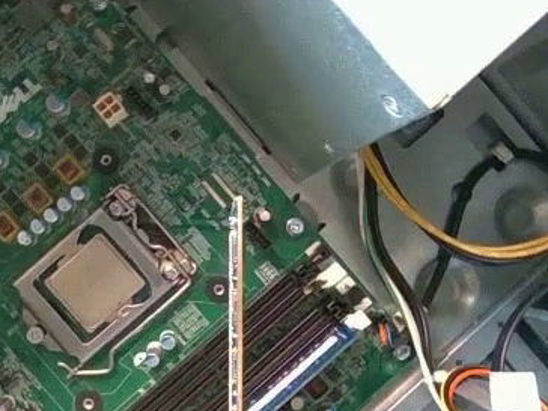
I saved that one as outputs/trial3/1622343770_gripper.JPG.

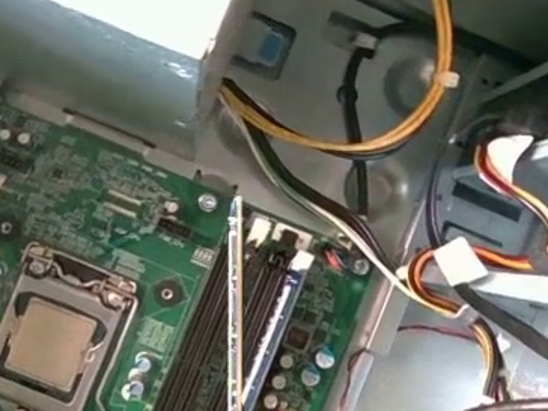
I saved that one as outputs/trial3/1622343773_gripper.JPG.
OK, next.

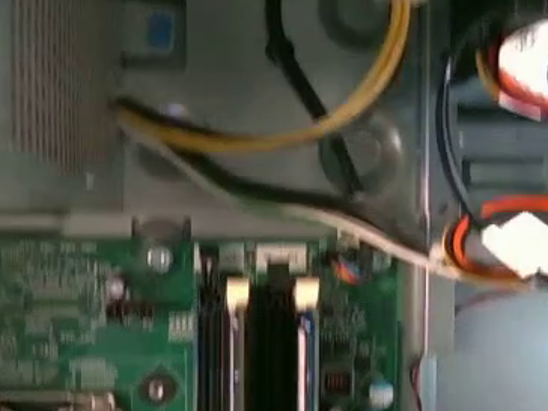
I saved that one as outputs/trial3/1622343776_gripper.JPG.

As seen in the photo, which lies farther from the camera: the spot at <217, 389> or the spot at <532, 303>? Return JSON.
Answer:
{"answer": "spot at <532, 303>"}
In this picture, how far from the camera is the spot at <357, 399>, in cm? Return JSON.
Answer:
{"answer_cm": 19.8}
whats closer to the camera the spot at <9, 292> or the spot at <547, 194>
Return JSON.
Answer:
{"answer": "spot at <9, 292>"}
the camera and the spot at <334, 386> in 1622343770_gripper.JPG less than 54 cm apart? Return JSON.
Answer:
{"answer": true}
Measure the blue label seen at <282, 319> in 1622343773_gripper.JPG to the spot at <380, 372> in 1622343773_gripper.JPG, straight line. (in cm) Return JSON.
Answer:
{"answer_cm": 7.2}
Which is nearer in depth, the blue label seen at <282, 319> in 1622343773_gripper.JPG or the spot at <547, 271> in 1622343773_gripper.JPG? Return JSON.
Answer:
{"answer": "spot at <547, 271> in 1622343773_gripper.JPG"}
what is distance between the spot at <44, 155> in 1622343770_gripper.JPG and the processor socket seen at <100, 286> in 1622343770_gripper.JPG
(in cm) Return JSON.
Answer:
{"answer_cm": 6.2}
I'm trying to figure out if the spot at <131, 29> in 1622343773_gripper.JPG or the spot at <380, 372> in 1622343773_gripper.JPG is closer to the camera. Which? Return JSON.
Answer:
{"answer": "spot at <131, 29> in 1622343773_gripper.JPG"}
